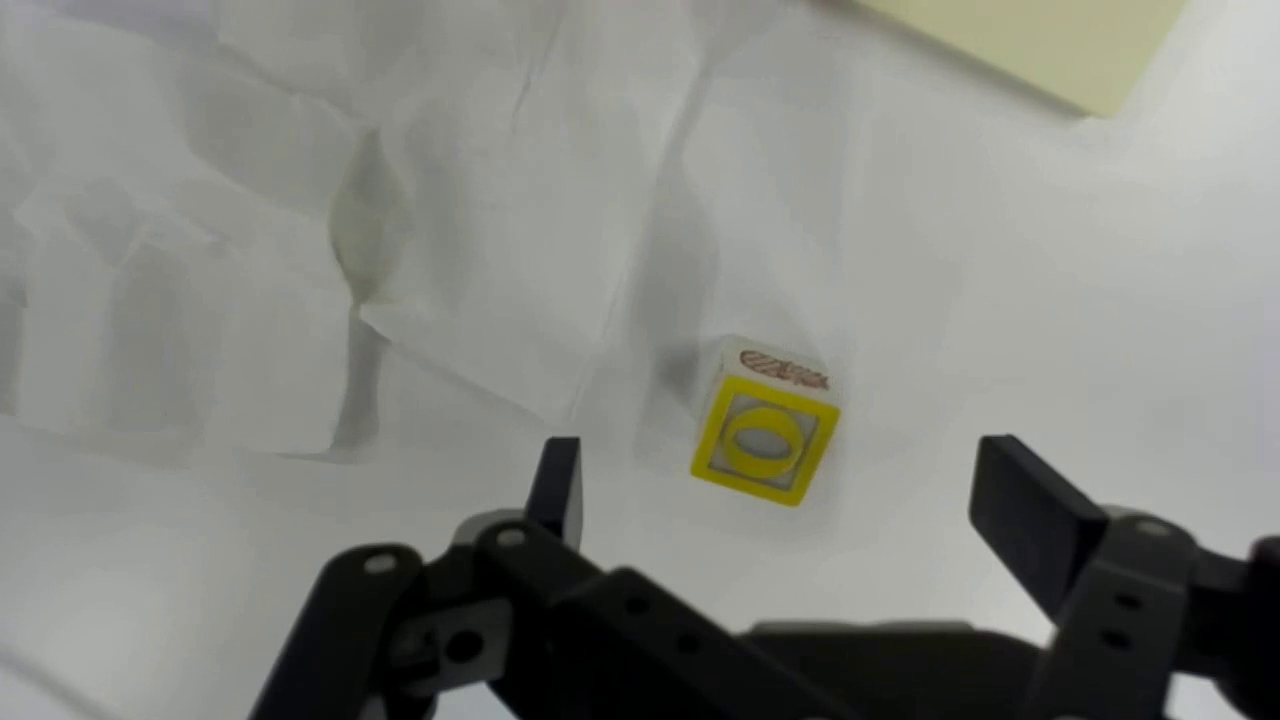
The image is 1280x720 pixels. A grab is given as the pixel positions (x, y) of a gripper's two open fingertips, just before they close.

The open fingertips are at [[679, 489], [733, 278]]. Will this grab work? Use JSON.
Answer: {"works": true}

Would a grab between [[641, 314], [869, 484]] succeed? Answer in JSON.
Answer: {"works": true}

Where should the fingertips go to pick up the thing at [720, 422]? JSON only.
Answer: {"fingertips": [[665, 374], [847, 433]]}

